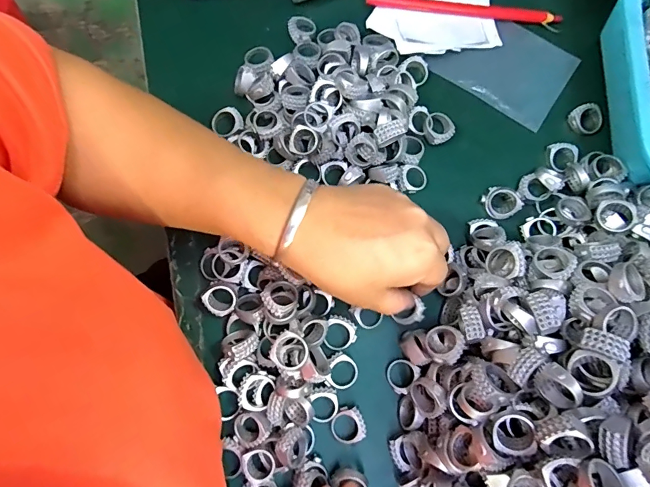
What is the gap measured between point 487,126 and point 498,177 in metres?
0.05

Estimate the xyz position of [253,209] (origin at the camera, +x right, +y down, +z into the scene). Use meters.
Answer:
(-0.040, -0.019, 0.231)

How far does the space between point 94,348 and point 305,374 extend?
0.14 meters

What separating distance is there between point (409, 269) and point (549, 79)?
0.23 meters

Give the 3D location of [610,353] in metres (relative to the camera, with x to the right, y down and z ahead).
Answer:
(0.150, 0.058, 0.218)

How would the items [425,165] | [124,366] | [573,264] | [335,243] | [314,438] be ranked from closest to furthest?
[124,366]
[335,243]
[573,264]
[314,438]
[425,165]

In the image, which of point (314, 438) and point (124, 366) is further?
point (314, 438)

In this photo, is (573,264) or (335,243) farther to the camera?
(573,264)

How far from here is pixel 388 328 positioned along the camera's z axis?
0.31 m

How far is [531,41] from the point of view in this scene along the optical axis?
0.35 meters

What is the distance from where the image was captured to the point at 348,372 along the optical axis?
0.30 m

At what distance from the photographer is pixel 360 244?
23.0cm

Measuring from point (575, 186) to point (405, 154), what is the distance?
0.436 feet

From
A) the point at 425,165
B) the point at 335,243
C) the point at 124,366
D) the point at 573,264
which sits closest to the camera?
the point at 124,366

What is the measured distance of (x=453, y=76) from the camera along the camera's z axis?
348 millimetres

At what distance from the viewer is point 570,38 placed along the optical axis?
354 millimetres

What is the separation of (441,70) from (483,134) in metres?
0.07

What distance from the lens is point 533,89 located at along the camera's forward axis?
13.63 inches

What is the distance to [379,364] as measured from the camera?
0.30 meters

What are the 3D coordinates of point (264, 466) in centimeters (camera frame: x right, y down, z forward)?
(-4.1, 15.1, 28.1)

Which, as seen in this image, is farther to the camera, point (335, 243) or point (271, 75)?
point (271, 75)

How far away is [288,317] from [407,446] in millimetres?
119

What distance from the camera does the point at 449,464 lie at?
9.52 inches
